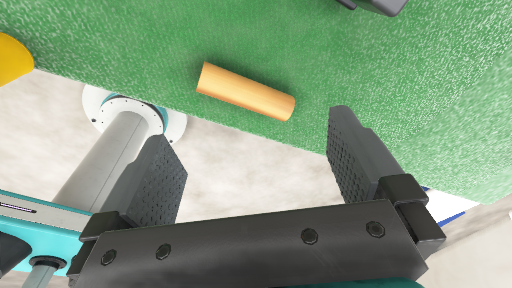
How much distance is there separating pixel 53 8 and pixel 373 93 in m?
0.582

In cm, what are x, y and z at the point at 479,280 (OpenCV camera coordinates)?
(300.4, 183.4, 282.7)

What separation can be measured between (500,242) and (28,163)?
5.030 m

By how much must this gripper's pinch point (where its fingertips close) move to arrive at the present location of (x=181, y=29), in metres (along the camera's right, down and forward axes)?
(-0.118, -0.187, 0.212)

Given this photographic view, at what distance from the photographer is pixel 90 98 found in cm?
111.7

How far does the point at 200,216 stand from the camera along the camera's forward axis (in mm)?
2007

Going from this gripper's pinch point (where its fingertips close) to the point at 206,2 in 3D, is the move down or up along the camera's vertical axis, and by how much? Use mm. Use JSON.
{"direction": "up", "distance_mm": 218}

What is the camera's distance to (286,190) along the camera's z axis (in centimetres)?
188.9

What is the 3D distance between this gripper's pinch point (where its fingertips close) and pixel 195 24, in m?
0.301

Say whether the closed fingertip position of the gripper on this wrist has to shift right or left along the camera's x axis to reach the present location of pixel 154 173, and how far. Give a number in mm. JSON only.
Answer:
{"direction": "left", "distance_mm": 48}

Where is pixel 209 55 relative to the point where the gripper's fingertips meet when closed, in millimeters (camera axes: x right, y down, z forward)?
(-79, -158, 243)

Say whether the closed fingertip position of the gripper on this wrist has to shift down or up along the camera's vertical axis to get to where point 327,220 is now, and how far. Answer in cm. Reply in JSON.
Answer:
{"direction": "down", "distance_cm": 2.2}

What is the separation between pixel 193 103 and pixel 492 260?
4310mm

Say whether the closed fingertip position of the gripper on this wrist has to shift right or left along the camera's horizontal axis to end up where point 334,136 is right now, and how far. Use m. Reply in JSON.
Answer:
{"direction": "right", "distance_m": 0.046}

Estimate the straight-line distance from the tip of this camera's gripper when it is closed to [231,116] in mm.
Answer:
338

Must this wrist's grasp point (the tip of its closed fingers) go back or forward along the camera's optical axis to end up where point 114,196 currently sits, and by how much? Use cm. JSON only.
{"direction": "back", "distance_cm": 4.0}

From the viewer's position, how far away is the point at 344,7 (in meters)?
0.348

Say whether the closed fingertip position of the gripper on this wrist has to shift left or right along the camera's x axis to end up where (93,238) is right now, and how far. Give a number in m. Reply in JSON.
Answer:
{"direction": "left", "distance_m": 0.056}

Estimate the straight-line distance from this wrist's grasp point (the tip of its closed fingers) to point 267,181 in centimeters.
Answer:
168.3

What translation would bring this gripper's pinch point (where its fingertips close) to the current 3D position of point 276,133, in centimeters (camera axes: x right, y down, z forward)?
(5.3, -2.5, 37.2)
